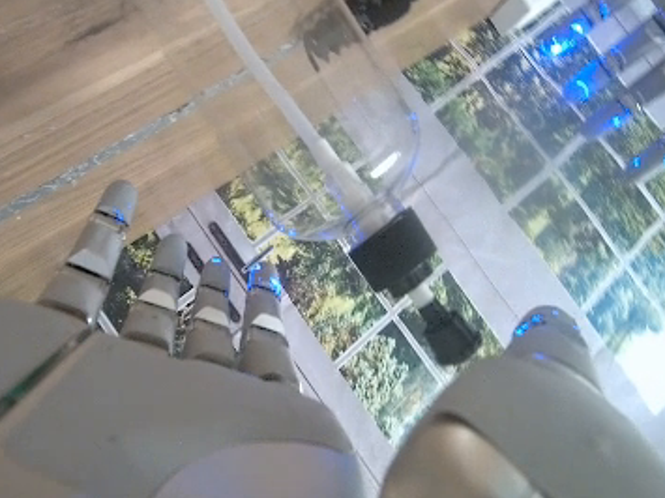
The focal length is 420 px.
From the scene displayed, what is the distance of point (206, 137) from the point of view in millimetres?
409

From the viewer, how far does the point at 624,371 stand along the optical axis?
2.432ft

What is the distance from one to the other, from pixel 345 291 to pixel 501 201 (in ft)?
1.01

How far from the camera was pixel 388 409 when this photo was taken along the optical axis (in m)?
0.61

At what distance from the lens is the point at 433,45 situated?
0.73 metres

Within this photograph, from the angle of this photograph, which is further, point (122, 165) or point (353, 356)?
point (353, 356)

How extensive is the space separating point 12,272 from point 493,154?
0.71 m

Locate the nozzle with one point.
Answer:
(396, 251)

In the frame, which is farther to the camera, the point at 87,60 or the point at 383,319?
the point at 383,319

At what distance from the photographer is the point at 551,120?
2.645 feet

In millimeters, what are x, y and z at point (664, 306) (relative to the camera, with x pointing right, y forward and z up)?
(557, 792, -92)

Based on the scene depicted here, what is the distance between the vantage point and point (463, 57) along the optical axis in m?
0.78

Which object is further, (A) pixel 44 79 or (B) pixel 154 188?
(B) pixel 154 188

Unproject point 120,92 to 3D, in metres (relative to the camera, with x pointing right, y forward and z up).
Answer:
(-0.136, 0.255, 0.092)

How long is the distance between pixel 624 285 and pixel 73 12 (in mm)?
863

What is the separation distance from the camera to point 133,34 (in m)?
0.22

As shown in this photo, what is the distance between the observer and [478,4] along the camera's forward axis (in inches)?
27.57

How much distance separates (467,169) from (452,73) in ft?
0.53
